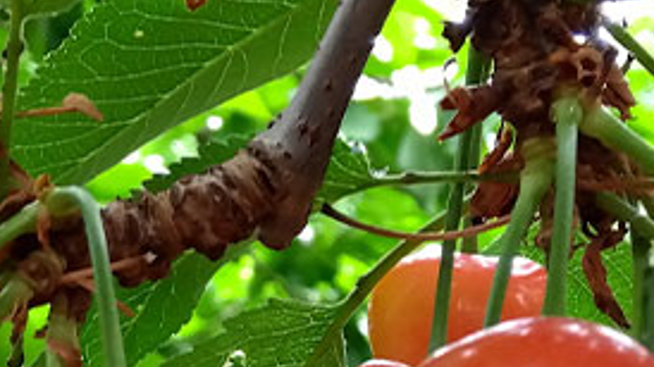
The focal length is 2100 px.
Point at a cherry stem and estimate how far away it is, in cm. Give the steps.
Position in the image: (457, 203)
Edges: (430, 351), (480, 53)
Size in pixels = √((480 - 430)² + (351 - 53)²) = 302 px
Physical size ≈ 3.0 cm
Depth = focal length × physical size / size in pixels = 2100 × 3.0 / 302 = 20.9 cm
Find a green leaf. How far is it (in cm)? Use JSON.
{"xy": [184, 41], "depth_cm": 23.4}
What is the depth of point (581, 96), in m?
0.18
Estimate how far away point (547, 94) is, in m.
0.18
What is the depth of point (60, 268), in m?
0.19
